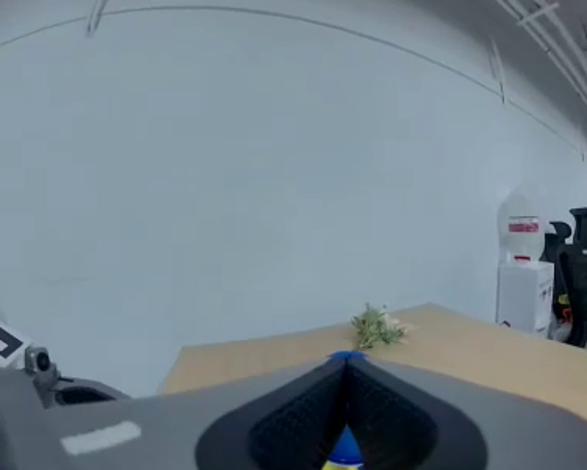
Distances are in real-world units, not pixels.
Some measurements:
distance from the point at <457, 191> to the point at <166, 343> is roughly 154.7 cm
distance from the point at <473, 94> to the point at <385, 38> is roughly 72.7 cm
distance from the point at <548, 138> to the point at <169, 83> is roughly 306.7 cm
